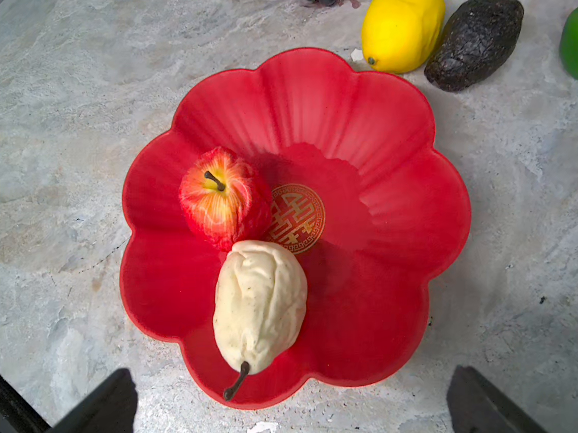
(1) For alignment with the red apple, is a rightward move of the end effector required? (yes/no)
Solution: No
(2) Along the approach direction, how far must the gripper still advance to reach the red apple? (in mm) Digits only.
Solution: 145
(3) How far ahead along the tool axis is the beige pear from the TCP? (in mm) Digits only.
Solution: 86
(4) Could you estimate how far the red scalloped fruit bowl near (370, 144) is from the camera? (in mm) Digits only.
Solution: 288
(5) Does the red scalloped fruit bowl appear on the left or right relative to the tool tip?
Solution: right
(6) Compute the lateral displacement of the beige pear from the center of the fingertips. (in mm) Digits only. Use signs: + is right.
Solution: -15
